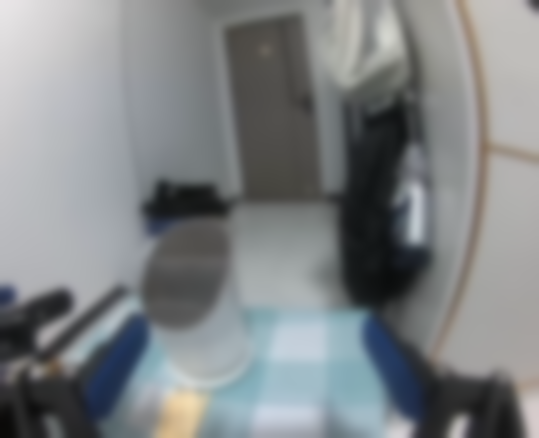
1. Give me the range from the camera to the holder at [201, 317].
0.224 metres
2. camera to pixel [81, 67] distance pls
0.830 metres
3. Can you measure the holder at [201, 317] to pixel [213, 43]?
2.793 metres
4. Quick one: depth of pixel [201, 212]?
1.444 metres
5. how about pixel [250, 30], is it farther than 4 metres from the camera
No
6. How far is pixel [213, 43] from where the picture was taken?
2.156 metres
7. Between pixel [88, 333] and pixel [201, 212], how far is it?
0.918 metres
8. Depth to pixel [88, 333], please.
0.860 metres
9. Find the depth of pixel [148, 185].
1.436 metres
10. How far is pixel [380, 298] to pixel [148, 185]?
1.412 metres
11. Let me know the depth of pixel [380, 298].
0.525 metres
